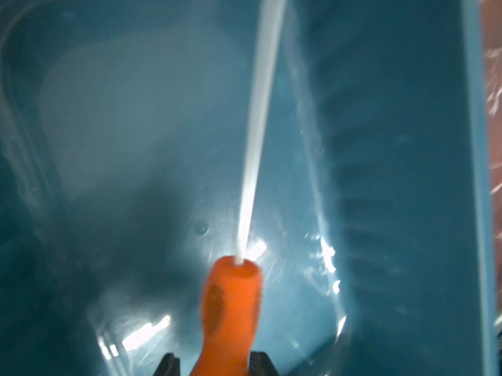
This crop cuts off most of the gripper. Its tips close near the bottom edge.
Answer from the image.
Is the teal storage box @ <475, 190> less than 5.3 inches from the gripper's fingertips? yep
